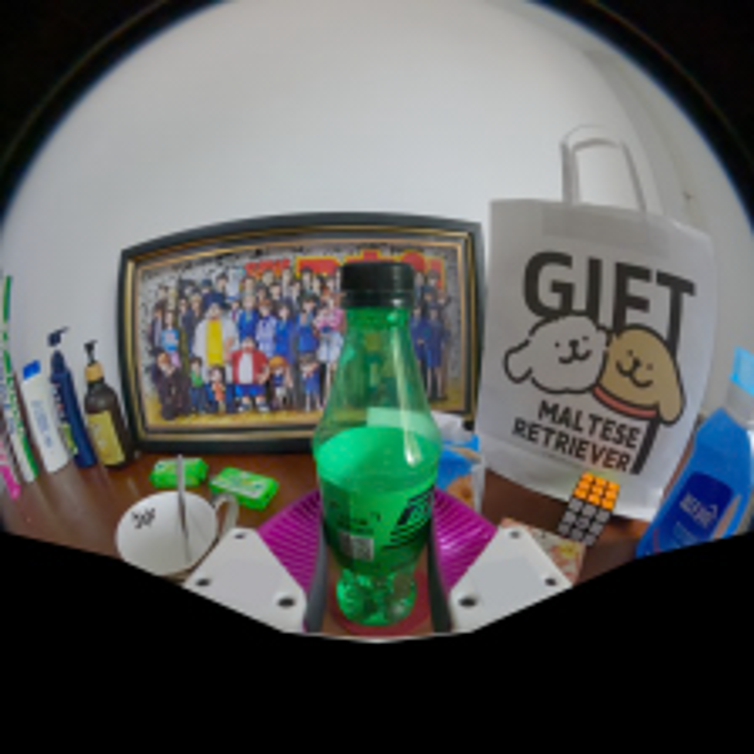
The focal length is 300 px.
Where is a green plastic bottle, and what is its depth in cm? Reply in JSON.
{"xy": [378, 442], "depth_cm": 9.7}
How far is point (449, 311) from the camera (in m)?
0.453
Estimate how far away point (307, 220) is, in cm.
37.1
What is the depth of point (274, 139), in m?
0.366
